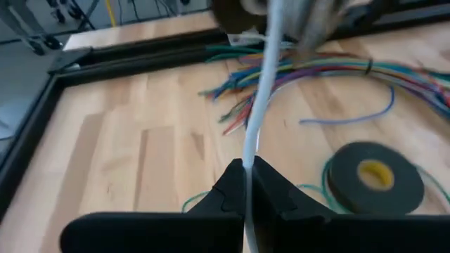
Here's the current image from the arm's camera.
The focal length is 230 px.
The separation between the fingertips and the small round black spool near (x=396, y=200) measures 16.4 cm.
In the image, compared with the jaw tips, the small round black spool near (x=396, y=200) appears lower.
